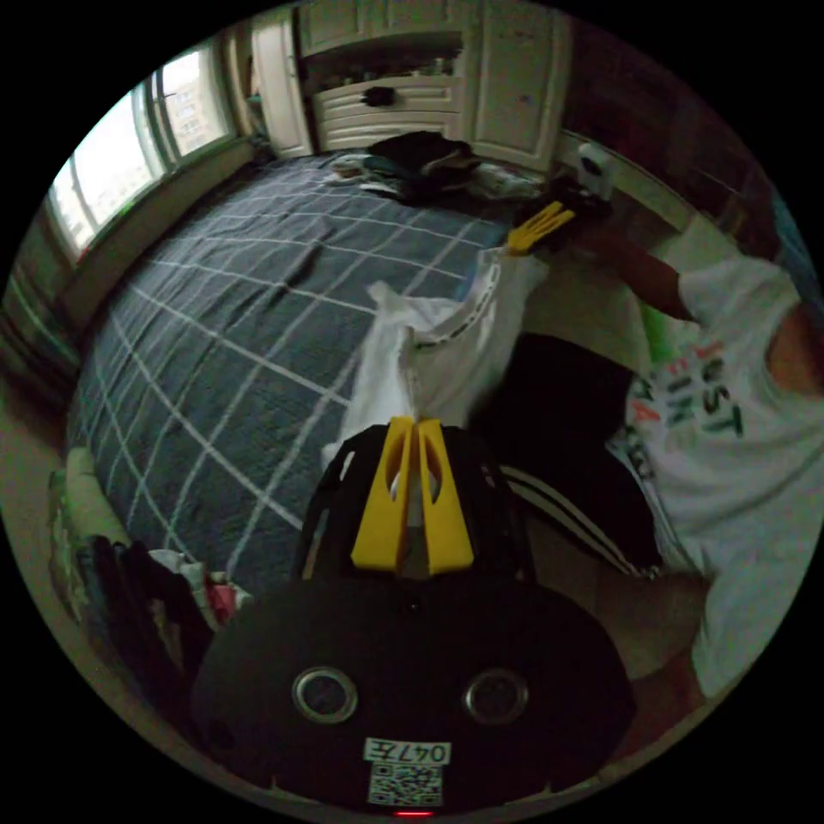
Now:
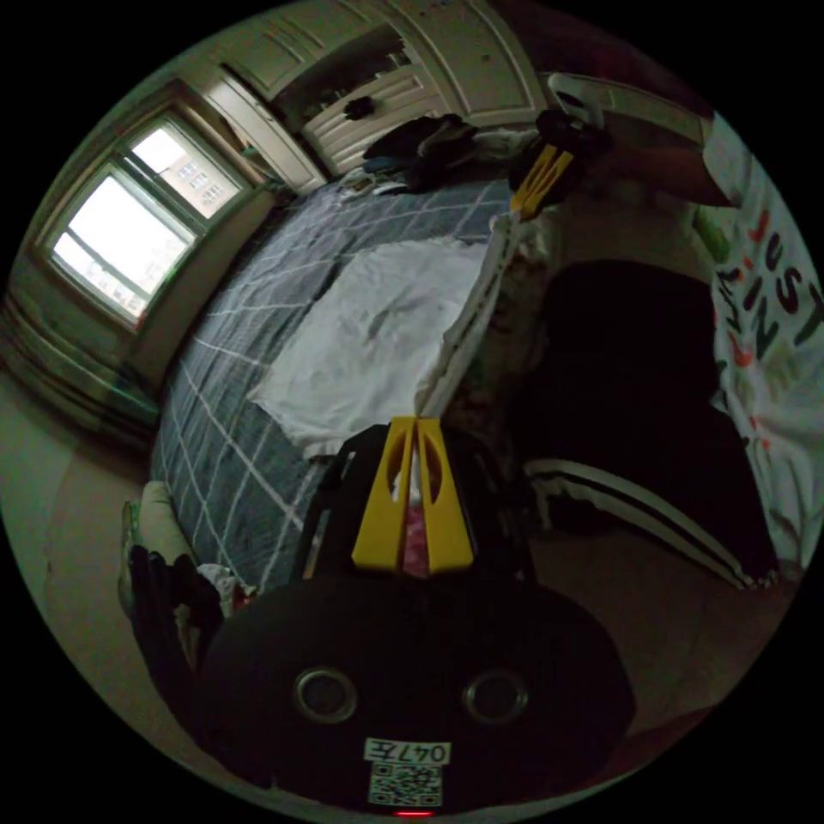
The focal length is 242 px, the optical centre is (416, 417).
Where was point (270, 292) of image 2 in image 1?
[231, 256]
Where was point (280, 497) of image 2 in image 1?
[250, 482]
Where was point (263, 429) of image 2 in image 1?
[224, 409]
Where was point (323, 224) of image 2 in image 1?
[299, 199]
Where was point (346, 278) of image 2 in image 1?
[322, 270]
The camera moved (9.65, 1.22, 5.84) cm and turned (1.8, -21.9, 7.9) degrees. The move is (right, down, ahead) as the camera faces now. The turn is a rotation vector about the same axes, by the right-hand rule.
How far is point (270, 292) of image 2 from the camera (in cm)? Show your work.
In image 1: (231, 256)
Lens distortion: too large to triangulate
Depth by eye ≈ 69.2 cm
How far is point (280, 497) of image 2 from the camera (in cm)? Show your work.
In image 1: (250, 482)
Lens distortion: too large to triangulate
Depth by eye ≈ 31.5 cm
